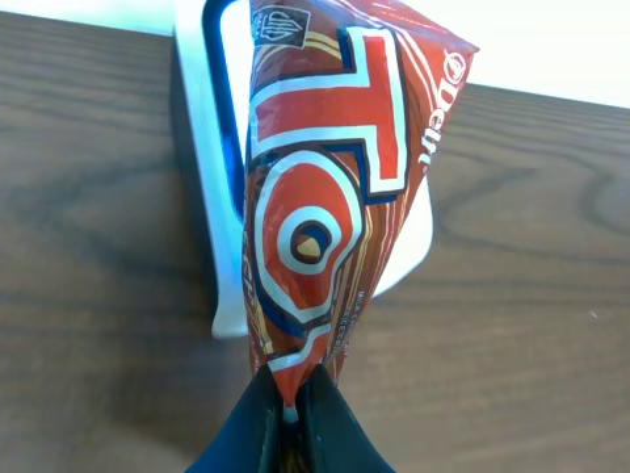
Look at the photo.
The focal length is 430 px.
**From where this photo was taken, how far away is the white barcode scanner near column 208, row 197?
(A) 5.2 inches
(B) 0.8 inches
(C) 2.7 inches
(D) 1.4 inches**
(A)

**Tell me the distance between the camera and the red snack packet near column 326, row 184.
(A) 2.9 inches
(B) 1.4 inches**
(A)

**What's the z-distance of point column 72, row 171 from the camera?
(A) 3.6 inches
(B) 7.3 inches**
(B)

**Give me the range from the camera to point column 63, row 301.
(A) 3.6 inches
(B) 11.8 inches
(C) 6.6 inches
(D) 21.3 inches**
(C)

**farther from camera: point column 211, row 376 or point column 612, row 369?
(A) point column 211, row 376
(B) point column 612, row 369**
(B)

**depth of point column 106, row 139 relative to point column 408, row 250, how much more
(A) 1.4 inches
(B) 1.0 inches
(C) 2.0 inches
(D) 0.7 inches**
(A)

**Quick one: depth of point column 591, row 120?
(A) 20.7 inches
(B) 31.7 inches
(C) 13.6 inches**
(C)

